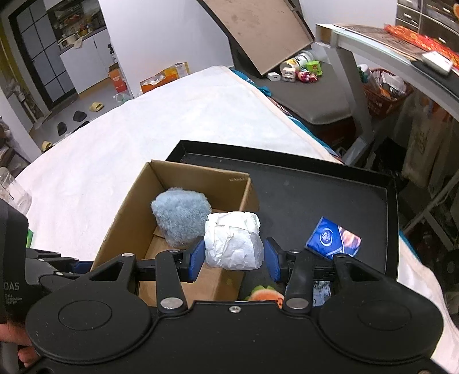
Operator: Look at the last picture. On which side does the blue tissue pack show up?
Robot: right
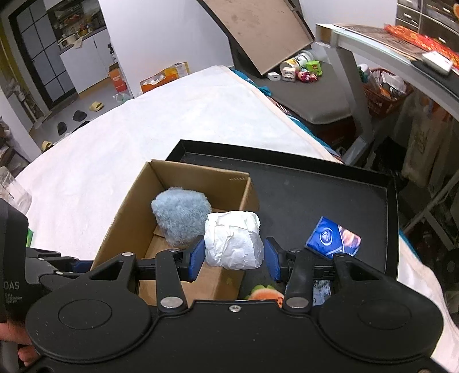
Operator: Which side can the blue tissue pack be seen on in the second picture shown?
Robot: right
